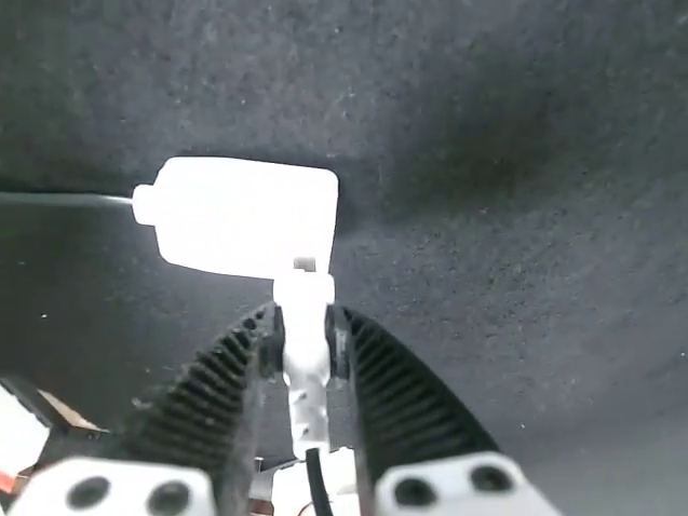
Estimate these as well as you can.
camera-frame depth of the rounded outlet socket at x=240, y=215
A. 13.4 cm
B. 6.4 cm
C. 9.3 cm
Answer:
A. 13.4 cm
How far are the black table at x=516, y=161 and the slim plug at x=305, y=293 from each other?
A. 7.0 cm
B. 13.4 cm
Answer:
A. 7.0 cm
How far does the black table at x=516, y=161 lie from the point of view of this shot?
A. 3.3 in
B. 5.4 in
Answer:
B. 5.4 in
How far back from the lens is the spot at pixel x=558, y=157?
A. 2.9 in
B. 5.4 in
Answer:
B. 5.4 in
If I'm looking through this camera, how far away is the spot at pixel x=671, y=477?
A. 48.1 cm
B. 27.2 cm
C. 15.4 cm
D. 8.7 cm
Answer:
B. 27.2 cm
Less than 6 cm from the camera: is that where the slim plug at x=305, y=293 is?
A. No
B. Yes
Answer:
A. No
